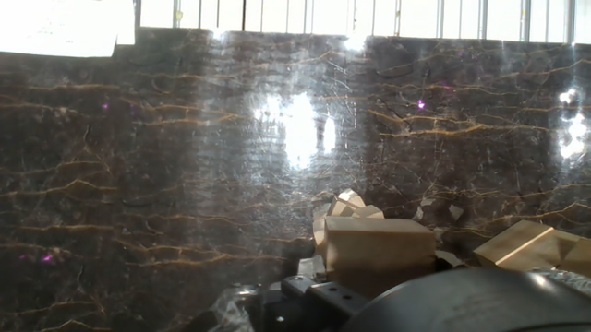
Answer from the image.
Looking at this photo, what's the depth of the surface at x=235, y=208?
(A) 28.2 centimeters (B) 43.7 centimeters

(B)

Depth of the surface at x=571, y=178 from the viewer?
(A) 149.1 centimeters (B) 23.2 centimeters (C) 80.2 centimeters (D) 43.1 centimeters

(D)

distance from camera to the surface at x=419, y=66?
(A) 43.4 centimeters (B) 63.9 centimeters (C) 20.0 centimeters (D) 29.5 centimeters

(A)

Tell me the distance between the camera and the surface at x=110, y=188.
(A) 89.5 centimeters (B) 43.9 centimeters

(B)

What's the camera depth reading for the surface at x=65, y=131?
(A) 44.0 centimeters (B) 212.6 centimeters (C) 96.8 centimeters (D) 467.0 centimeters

(A)

